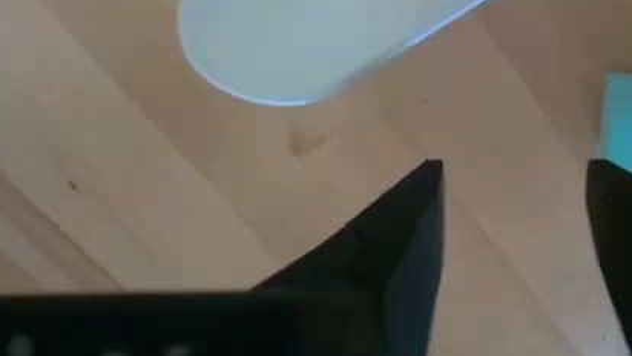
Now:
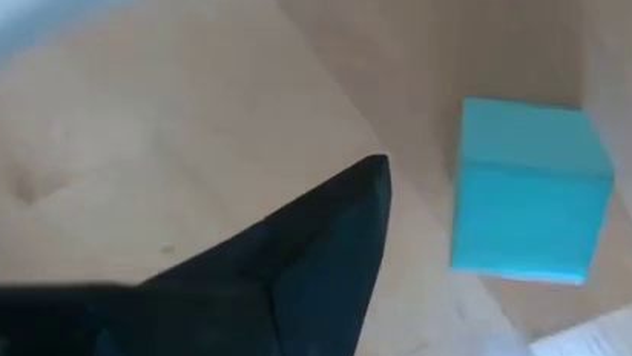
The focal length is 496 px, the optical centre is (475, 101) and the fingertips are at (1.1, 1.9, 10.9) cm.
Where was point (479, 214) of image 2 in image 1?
[624, 146]
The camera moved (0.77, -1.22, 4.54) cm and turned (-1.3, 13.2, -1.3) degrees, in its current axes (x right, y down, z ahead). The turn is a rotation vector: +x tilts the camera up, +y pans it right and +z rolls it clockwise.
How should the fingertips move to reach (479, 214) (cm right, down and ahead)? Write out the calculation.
In image 1: (624, 146)
Lens distortion: small
With the camera's turn undone = (624, 146) rotated by (1.3, -13.2, 1.3) degrees = (504, 135)
Parallax in y = 135 - 214 = -79 px
Pixels from centre = 135 - 101 = 34 px
Depth = (focal length · move down - pixels from centre · move ahead) / parallax = (496 · (-1.22) - 34 · 4.54) / (-79) = (-605.12 - 154.36) / (-79) = -759.48 / (-79) = 9.6 cm
Right of the camera = (x - centre x) · depth / focal length = (479 - 475) · 9.6 / 496 = 0.1 cm
Down from the camera = (y - centre y) · depth / focal length = (214 - 101) · 9.6 / 496 = 2.2 cm
From the fingertips = (right, down, depth) - fingertips = (0.1, 2.2, 9.6) - (1.1, 1.9, 10.9) = (-1.0, 0.3, -1.3) cm
Would the fingertips close on that exact spot? yes
